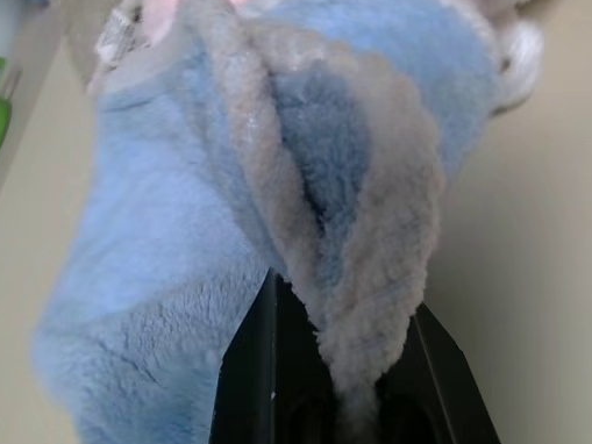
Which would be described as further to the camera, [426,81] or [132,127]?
[132,127]

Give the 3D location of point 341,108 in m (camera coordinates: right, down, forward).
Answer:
(0.007, -0.017, 0.069)

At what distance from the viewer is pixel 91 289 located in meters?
0.125

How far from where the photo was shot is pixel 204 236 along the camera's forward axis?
112 millimetres

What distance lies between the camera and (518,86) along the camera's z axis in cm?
9.9

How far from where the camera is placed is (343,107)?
2.72 inches

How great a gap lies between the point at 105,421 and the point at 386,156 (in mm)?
80

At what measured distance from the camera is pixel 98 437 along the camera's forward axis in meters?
0.094

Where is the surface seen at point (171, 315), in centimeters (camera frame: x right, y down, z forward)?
(-2.9, 2.2, 10.6)

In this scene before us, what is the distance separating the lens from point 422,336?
2.48 inches

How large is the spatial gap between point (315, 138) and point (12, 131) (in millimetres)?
428

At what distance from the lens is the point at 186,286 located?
10.9 centimetres

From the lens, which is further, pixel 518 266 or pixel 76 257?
pixel 76 257

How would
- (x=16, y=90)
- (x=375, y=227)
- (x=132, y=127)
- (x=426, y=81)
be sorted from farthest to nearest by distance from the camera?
(x=16, y=90), (x=132, y=127), (x=426, y=81), (x=375, y=227)

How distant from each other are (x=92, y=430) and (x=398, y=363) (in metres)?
0.071

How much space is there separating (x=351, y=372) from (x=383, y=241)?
0.058 feet

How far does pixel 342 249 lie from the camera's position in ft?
0.215

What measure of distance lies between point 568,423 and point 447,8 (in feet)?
0.269

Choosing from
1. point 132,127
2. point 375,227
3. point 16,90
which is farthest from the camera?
point 16,90

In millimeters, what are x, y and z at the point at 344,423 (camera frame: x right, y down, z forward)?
(6, 27, 60)

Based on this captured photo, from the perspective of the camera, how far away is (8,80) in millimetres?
458

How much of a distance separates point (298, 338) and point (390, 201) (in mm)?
22

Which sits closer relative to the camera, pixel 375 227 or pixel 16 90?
pixel 375 227
